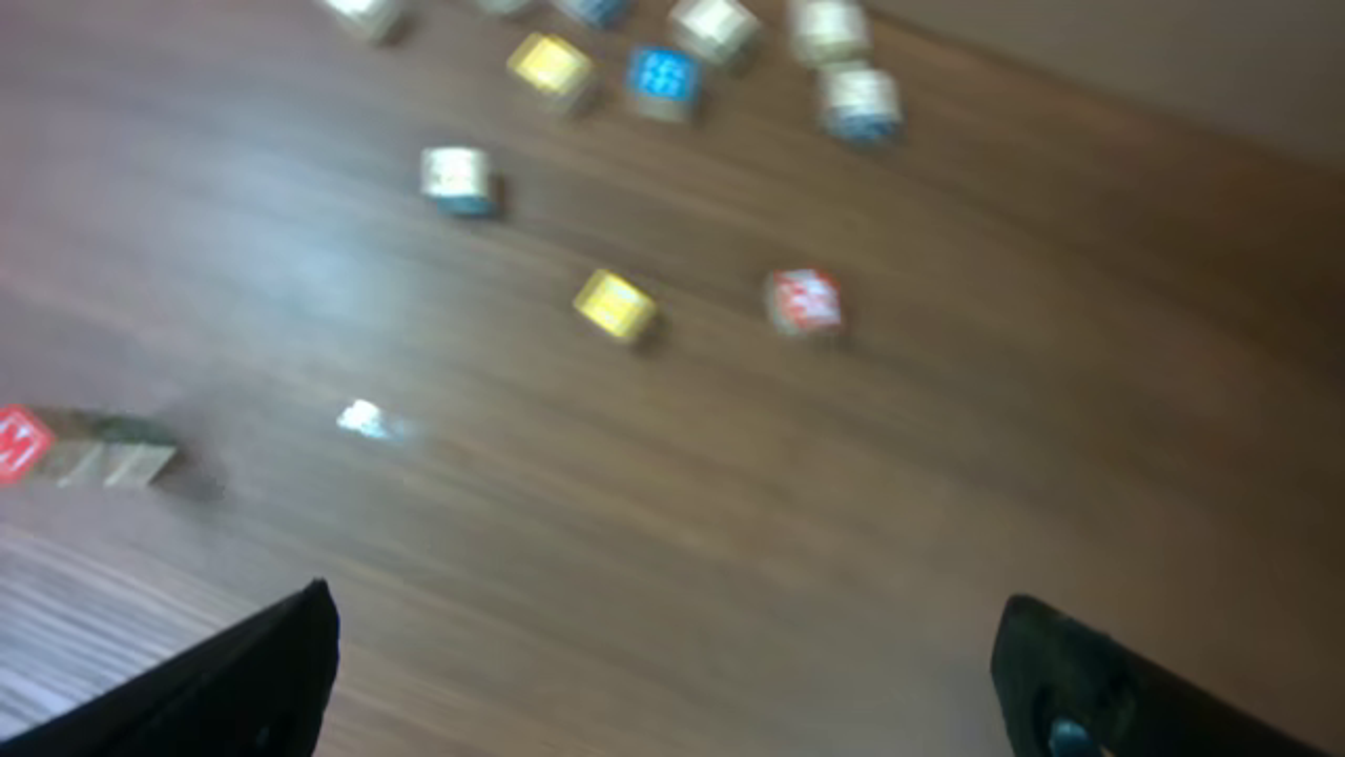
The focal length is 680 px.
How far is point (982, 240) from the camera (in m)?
0.459
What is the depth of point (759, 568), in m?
0.425
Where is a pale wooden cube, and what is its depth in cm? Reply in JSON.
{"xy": [837, 49], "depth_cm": 45.2}
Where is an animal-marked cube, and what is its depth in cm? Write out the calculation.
Position in the image: (454, 167)
Endpoints: (459, 148), (459, 215)
Apparent size = 215 - 148 = 67 px
True size ≈ 4.2 cm
Distance from the camera = focal length · true size / apparent size = 680 · 4.2 / 67 = 42.6 cm
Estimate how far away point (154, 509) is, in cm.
42.0
